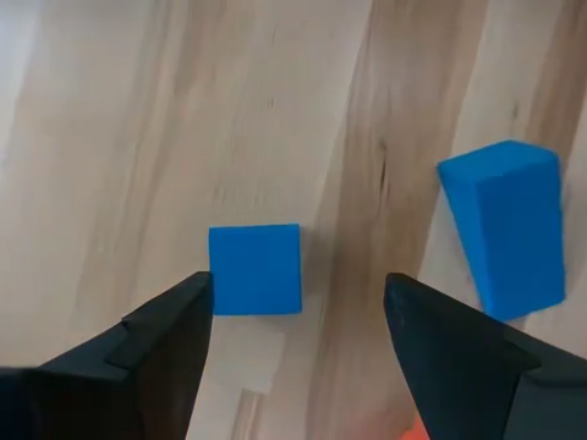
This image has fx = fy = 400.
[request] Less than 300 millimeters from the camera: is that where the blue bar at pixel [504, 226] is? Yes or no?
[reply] yes
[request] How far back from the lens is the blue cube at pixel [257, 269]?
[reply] 13.2 centimeters from the camera.
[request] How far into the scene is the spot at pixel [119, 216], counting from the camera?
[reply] The camera is 15.9 centimeters from the spot at pixel [119, 216].
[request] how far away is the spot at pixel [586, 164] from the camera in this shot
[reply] It's 15.6 centimeters away.
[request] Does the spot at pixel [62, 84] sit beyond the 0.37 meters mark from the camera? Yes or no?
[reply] no
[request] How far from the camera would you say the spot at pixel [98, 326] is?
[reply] I'd estimate 15.9 centimeters.
